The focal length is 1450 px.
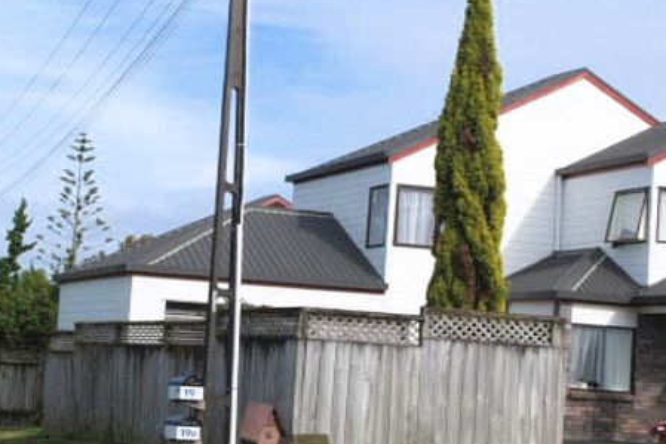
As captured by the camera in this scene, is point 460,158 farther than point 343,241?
No

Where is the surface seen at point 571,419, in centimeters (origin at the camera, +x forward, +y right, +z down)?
(3249, 528, 437)

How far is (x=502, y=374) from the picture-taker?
2113cm

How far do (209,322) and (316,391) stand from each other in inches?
79.8

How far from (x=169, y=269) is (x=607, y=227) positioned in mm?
10511

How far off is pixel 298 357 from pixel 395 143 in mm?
18426

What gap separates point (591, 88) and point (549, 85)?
1.19 meters

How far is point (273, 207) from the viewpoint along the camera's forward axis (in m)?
40.9

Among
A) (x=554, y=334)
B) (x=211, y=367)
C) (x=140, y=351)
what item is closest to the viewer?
(x=211, y=367)

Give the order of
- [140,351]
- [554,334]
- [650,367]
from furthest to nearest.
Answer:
[650,367]
[140,351]
[554,334]

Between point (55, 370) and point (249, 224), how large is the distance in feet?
27.1

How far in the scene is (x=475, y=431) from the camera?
68.3ft

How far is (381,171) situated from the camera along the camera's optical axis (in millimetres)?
35819

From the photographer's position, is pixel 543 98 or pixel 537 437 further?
pixel 543 98

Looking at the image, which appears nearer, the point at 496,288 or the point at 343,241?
the point at 496,288

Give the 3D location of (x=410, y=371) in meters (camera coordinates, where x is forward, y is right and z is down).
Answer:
(20.37, 1.07, 2.09)

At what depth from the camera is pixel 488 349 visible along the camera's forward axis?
21043mm

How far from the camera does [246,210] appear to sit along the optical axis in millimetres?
37093

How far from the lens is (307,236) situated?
3690 cm

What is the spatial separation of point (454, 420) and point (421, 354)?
1.09 meters

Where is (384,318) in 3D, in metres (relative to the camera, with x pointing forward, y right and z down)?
(20.13, 0.71, 1.33)

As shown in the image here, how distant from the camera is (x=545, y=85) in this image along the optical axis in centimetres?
3748

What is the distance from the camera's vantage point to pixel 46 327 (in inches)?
1519
